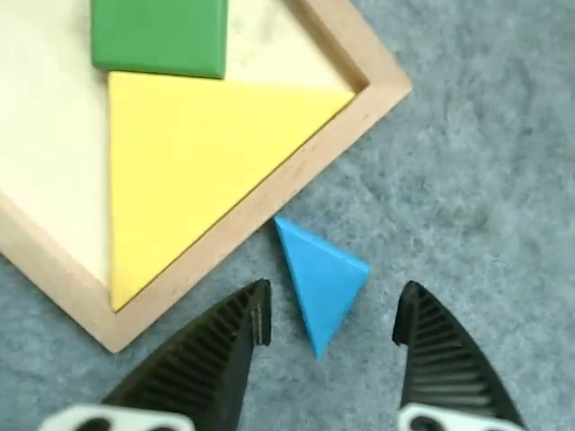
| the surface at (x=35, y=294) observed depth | 12.5 cm |
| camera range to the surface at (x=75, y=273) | 12.0 cm |
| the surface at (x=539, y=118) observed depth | 13.3 cm |
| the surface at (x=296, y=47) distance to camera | 11.9 cm |
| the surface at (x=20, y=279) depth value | 12.4 cm |
